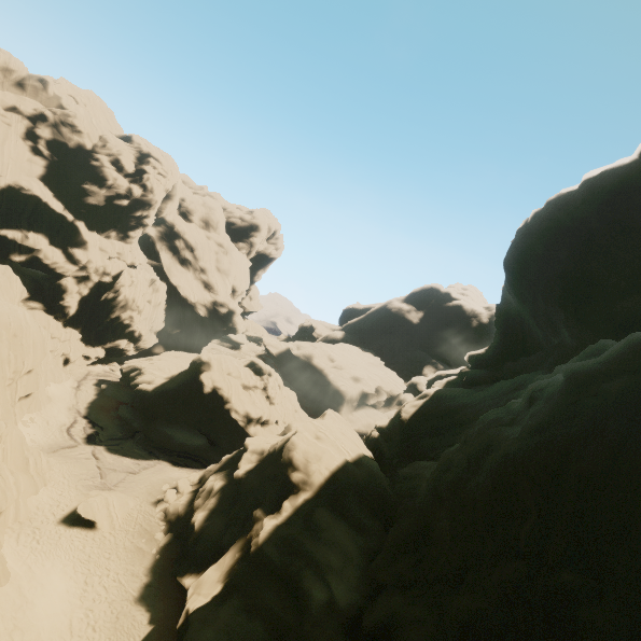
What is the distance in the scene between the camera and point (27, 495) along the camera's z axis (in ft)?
81.3

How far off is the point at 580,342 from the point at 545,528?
996 inches

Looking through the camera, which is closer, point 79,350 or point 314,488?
point 314,488

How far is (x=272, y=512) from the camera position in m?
24.1

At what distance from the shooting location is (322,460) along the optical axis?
26.7 m

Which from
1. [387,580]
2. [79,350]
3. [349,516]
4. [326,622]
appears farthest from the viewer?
[79,350]

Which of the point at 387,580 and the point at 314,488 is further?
the point at 314,488

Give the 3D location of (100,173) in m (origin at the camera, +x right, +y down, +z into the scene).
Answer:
(-34.39, -22.78, 53.74)

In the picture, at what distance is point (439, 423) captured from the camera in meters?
33.8

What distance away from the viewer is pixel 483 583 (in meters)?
13.9

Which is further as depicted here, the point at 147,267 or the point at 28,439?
the point at 147,267

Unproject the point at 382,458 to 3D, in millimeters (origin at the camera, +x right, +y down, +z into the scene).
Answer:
(7145, 15952, 39480)

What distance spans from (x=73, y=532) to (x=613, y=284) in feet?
154

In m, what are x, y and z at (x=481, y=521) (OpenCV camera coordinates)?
(6.88, 8.68, 14.74)

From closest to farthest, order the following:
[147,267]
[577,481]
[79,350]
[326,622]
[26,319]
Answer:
[577,481] → [326,622] → [26,319] → [79,350] → [147,267]

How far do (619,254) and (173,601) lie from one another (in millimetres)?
42171

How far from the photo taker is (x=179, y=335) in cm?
7414

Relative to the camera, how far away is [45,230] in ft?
163

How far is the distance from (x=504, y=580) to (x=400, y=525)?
33.3ft

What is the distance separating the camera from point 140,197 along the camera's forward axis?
57.5 m

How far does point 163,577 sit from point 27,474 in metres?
13.8

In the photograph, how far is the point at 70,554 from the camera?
2247 centimetres

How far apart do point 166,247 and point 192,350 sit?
2452cm
